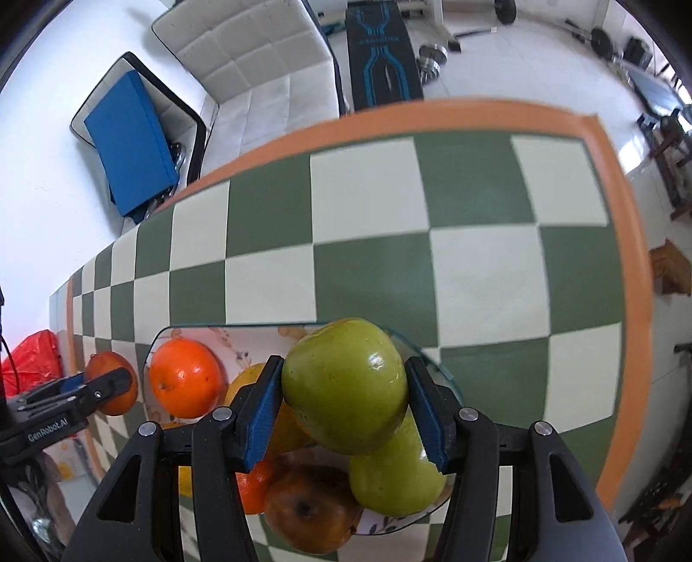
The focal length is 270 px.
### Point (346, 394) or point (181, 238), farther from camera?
point (181, 238)

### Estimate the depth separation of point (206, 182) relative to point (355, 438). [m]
0.136

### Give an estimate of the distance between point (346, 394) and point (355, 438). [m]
0.020

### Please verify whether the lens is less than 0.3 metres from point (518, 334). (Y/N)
Y.

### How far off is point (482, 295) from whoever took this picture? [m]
0.150

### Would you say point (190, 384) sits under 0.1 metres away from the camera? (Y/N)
N.

